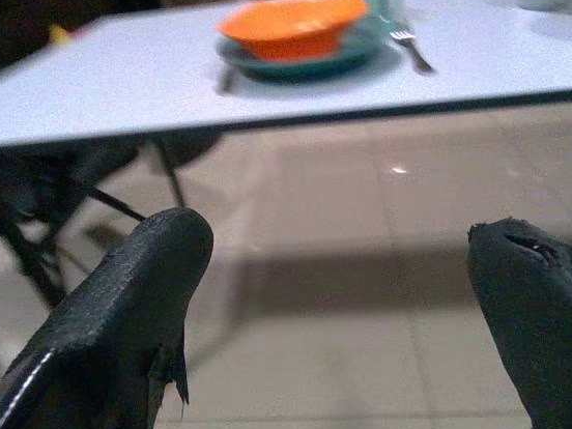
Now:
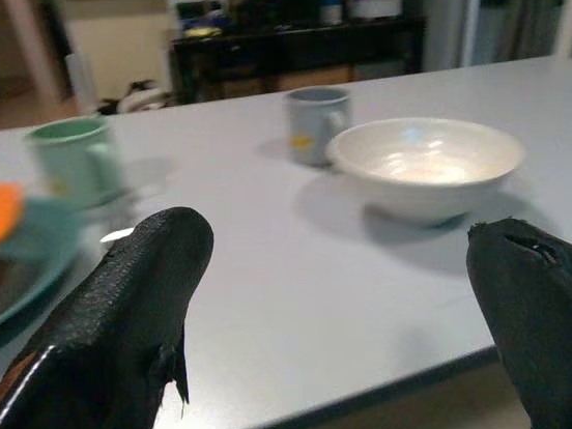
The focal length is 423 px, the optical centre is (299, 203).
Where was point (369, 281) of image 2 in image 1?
out of view
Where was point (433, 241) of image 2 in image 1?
out of view
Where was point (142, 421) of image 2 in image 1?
on the gripper
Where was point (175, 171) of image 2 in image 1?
[428, 12]
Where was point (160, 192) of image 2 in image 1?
[422, 21]
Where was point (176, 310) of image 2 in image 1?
on the gripper
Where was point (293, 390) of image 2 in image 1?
[549, 88]
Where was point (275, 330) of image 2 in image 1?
[531, 70]
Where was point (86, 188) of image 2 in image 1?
[381, 10]
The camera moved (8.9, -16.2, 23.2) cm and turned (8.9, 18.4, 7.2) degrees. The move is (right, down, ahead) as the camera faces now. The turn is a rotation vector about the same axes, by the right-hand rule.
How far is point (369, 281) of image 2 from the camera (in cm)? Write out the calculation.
Match in image 1: out of view, so can't triangulate
Depth ≈ 29.9 cm
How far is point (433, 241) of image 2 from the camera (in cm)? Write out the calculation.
Match in image 1: out of view, so can't triangulate
Depth ≈ 33.4 cm
